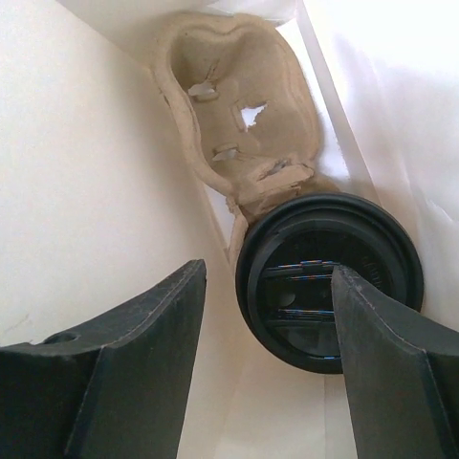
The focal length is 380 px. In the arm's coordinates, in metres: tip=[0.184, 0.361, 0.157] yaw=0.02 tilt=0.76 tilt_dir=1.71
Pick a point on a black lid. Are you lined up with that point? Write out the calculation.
Black lid: pixel (286, 298)
Spot straight below the gripper: (277, 255)
Offset right in the picture ≈ 0.005 m
Offset up in the picture ≈ -0.022 m
Picture right, in the arm's axes = (cos(yaw), sin(yaw)) = (cos(0.02), sin(0.02)) = (1.000, 0.020)
Picture up, in the arm's axes = (-sin(yaw), cos(yaw)) = (-0.020, 1.000)
Move = offset right × picture right + offset up × picture up = 0.005 × (1.000, 0.020) + (-0.022) × (-0.020, 1.000) = (0.005, -0.022) m
New position = tip + move = (0.184, 0.361) + (0.005, -0.022) = (0.189, 0.339) m
Distance to move = √(0.005² + (-0.022)²) = 0.023 m
Lined up (within 0.02 m)? 0.023 ≥ 0.02, so no
